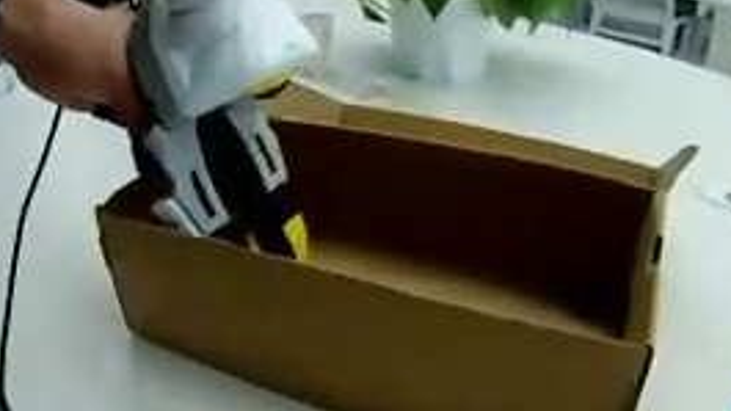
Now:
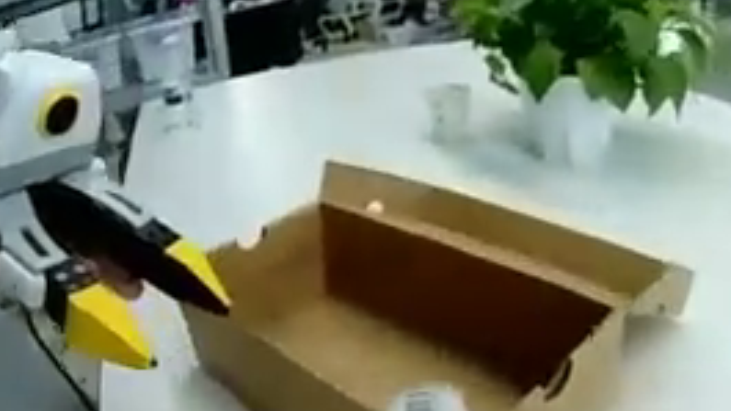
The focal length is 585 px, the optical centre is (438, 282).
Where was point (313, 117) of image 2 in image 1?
hidden
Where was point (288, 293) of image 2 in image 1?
hidden
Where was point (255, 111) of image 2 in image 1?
hidden
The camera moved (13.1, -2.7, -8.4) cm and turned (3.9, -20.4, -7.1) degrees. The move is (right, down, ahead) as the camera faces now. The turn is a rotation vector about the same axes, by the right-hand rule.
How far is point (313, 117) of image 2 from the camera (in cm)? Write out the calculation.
Match in image 1: hidden, so can't triangulate
Depth: about 112.3 cm
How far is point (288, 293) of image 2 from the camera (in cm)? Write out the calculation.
Match in image 1: hidden, so can't triangulate
Depth: about 50.9 cm
